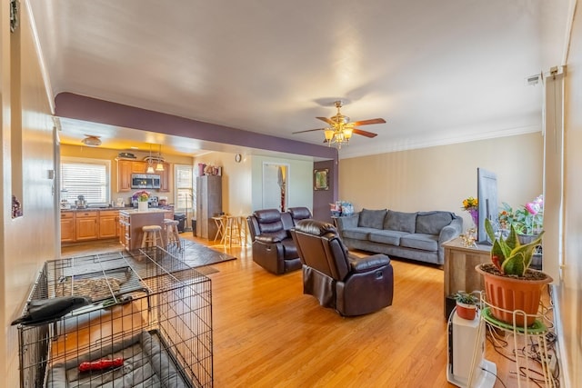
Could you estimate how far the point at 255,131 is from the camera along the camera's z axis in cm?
493

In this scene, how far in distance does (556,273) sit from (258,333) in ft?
7.55

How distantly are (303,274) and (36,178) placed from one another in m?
2.59

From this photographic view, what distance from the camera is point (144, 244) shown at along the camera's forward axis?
5.08 metres

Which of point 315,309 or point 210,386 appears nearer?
point 210,386

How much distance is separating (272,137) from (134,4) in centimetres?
375

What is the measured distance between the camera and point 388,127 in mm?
4637

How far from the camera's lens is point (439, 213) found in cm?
483

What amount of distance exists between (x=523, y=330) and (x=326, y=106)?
3.09m

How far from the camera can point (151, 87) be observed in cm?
286

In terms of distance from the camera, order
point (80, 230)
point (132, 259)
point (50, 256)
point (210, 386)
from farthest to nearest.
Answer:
1. point (80, 230)
2. point (132, 259)
3. point (50, 256)
4. point (210, 386)

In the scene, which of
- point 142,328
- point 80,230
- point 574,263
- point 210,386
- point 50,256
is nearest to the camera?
point 574,263

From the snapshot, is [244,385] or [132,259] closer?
[244,385]

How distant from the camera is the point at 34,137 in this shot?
5.09 ft

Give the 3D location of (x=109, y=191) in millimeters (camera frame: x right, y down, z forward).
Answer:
(-5136, -77, 7016)

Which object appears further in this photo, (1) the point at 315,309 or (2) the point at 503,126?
(2) the point at 503,126

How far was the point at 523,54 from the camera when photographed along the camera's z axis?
2.21 meters

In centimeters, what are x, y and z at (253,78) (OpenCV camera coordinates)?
(-41, -124, 267)

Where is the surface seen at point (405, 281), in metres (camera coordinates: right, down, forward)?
(1.68, 1.29, 3.66)

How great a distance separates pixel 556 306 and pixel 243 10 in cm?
304

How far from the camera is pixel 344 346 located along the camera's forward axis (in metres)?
2.13

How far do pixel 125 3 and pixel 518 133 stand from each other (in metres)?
5.54

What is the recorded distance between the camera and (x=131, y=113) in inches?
135
